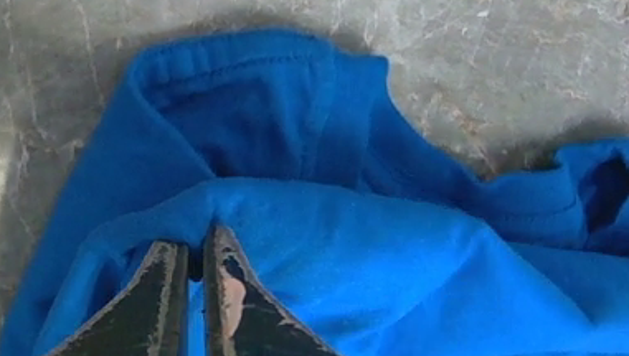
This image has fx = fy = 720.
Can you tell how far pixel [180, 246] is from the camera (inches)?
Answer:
5.0 in
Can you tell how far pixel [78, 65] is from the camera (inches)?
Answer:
6.4 in
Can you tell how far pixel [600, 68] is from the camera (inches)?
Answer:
10.6 in
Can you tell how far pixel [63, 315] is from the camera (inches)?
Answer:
6.0 in
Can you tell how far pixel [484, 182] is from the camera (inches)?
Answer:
9.6 in
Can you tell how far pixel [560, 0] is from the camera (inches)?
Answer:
9.6 in
